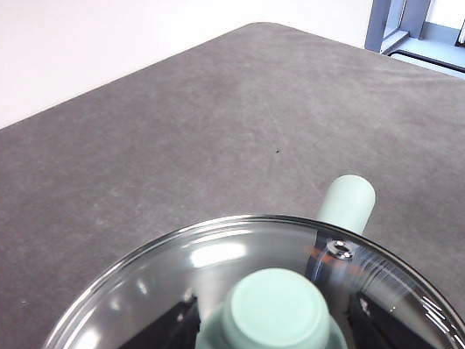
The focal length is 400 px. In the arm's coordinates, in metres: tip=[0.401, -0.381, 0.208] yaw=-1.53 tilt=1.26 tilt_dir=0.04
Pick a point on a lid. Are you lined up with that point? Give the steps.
Lid: pixel (200, 259)
Spot straight below the gripper: (275, 291)
Offset right in the image ≈ -0.032 m
Offset up in the image ≈ 0.035 m
Image right, in the arm's axes = (cos(yaw), sin(yaw)) = (cos(-1.53), sin(-1.53)) = (0.041, -0.999)
Image up, in the arm's axes = (-sin(yaw), cos(yaw)) = (0.999, 0.041)
Move = offset right × image right + offset up × image up = -0.032 × (0.041, -0.999) + 0.035 × (0.999, 0.041) = (0.034, 0.033) m
New position = tip + move = (0.401, -0.381) + (0.034, 0.033) = (0.435, -0.348) m
Length of the move = √(0.034² + 0.033²) = 0.047 m
Lined up (within 0.02 m)? 0.047 ≥ 0.02, so no
